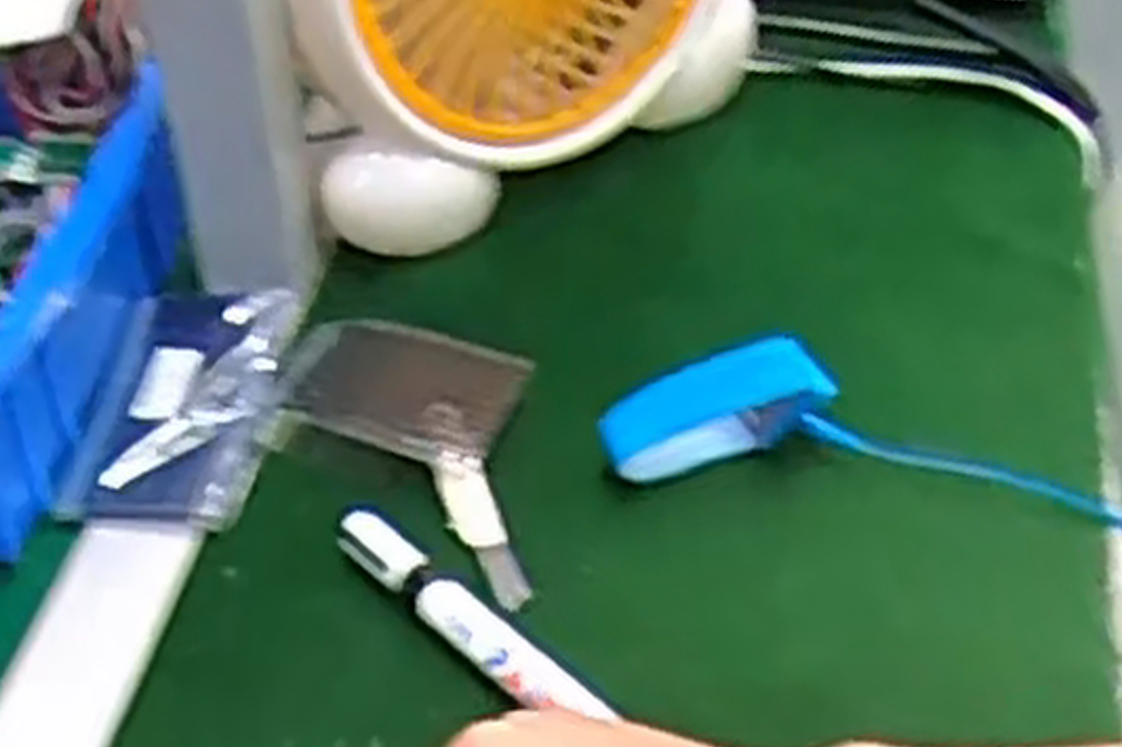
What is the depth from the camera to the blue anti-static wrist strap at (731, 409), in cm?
57.0
